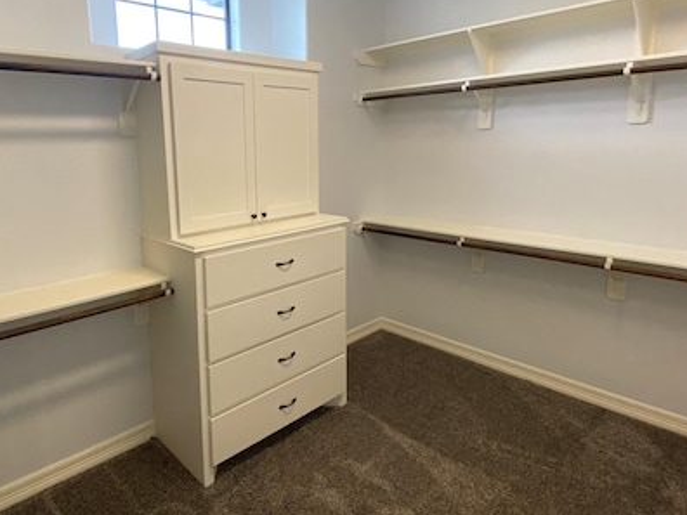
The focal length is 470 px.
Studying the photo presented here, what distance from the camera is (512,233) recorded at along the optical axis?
281 cm

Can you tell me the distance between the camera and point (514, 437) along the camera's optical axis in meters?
2.45

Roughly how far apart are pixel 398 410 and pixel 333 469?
0.58 metres

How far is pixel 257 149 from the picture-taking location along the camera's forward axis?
6.81 ft

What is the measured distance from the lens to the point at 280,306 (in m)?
2.11

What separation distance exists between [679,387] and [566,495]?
0.89 meters

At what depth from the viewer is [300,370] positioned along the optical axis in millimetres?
2295

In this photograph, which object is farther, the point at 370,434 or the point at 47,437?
the point at 370,434

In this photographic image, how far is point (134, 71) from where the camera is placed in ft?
5.26

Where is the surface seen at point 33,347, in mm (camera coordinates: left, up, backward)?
(1249, -364, -1749)

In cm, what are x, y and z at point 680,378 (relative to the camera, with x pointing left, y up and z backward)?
(-153, -54, -257)

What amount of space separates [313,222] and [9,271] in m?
1.31

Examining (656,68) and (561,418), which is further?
(561,418)

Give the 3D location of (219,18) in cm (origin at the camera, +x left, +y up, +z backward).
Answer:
(73, 141, -256)

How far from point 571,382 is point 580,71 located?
1620mm

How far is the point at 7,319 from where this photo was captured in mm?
1413

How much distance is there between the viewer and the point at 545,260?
2823mm

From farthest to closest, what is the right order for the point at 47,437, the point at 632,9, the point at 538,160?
1. the point at 538,160
2. the point at 632,9
3. the point at 47,437

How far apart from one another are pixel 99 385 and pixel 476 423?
180cm

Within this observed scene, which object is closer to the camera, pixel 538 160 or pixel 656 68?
pixel 656 68

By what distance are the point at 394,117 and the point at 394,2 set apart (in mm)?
745

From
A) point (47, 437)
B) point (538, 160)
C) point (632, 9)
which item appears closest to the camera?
point (47, 437)

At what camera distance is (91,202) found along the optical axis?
183cm
